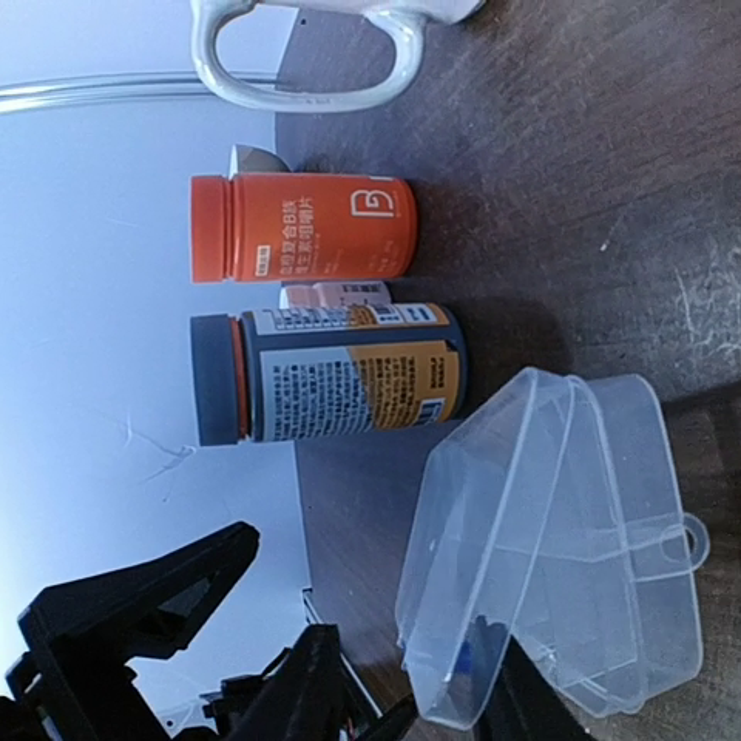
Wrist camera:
- Starting at the orange bottle at 260,224 in the picture, which horizontal direction leads away from the mug, left or right?
- Left
- If a waterline drawn on the image rose steadily from its bottom edge, which of the orange bottle at 260,224 or the mug would it reach first?
- The orange bottle
- If this photo were rotated a quarter turn counterclockwise, would the mug end up below or above the orange bottle at 260,224?
- Above
